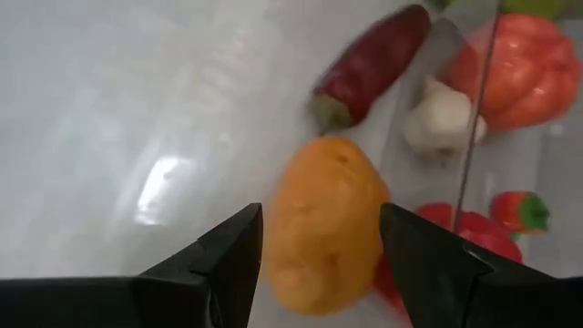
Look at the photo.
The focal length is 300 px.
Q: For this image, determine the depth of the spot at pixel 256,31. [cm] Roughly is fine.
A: 20cm
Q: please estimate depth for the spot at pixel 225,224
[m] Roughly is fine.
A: 0.09m
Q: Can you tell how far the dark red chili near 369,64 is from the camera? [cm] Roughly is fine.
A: 18cm
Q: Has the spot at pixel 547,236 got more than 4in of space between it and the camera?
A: Yes
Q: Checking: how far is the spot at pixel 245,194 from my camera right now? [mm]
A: 179mm
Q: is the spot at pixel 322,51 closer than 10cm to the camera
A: No
